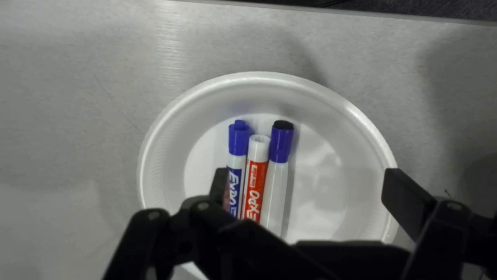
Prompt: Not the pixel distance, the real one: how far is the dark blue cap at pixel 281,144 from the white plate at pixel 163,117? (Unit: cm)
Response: They're about 9.7 centimetres apart.

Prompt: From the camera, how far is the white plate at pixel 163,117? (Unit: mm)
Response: Maybe 229 millimetres.

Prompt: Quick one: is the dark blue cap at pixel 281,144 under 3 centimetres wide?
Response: Yes.

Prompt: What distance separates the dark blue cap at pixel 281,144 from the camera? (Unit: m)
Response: Depth: 0.226 metres.

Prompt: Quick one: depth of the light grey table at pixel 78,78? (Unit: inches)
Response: Roughly 10.0 inches from the viewpoint.

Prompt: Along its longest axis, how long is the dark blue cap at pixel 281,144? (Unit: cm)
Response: Roughly 3.4 centimetres at its longest.

